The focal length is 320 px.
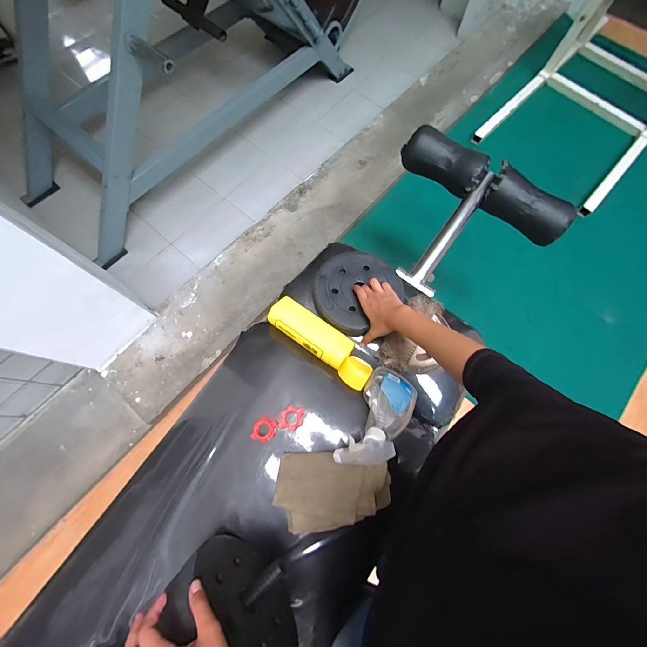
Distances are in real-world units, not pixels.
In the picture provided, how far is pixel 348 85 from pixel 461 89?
739 millimetres

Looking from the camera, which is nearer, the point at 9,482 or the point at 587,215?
the point at 9,482

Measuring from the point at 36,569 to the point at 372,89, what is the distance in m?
2.818

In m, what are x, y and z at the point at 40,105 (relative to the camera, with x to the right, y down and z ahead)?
(-1.206, -0.932, 1.323)

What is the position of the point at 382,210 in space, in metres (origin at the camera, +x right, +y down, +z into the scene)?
(0.271, -0.523, 1.447)

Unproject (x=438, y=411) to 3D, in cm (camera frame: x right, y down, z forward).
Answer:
(24.2, 18.3, 67.8)

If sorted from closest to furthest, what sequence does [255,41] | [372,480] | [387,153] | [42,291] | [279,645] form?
[279,645]
[372,480]
[42,291]
[387,153]
[255,41]

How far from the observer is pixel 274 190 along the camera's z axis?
5.975 ft

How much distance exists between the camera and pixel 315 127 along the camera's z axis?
195.4 cm

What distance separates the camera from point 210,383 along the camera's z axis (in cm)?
68.3

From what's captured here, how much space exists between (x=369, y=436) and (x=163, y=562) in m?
0.395

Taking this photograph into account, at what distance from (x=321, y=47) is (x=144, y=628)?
2351mm

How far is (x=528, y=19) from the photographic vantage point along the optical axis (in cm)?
185.7

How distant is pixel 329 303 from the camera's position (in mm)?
662

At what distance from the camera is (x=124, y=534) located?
58.4 centimetres

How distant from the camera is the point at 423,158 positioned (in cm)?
92.7

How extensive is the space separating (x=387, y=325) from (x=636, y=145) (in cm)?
212.1

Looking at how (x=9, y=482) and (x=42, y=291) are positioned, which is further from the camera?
(x=9, y=482)

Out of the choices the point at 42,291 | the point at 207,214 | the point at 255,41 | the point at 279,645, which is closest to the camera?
the point at 279,645

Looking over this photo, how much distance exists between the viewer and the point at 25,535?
1094mm

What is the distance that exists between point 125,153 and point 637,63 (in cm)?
270.3

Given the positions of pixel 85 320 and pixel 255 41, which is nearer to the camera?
pixel 85 320

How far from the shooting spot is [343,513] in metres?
0.536
